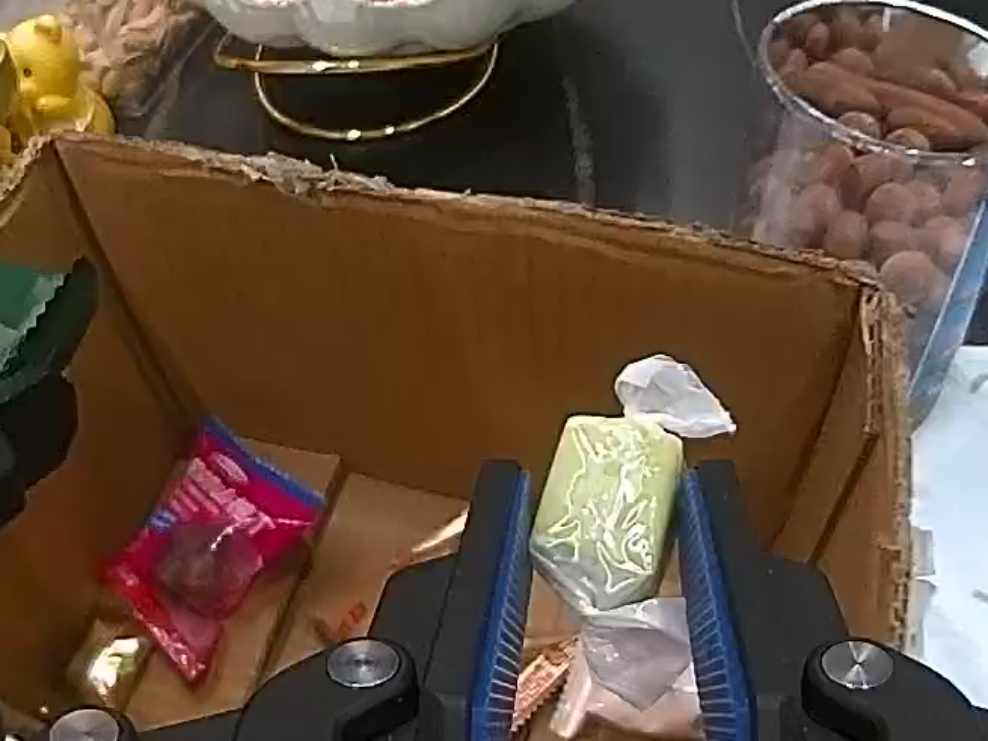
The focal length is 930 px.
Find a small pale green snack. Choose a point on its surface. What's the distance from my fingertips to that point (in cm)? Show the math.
Where the fingertips would meet: pixel (613, 492), depth ≈ 12.9 cm
Small pale green snack: pixel (604, 509), depth ≈ 11.8 cm
Forward = object depth − fingertip depth = 11.8 − 12.9 = -1.1 cm
Right of the fingertips ≈ -0.1 cm
Down from the fingertips ≈ -0.1 cm
Total distance = √(forward² + right² + down²) = √((-1.1)² + (-0.1)² + (-0.1)²) = 1.1 cm
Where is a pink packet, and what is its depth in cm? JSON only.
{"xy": [227, 516], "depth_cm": 26.5}
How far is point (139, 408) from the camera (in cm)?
29.5
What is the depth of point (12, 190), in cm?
22.0
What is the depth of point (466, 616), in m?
0.085
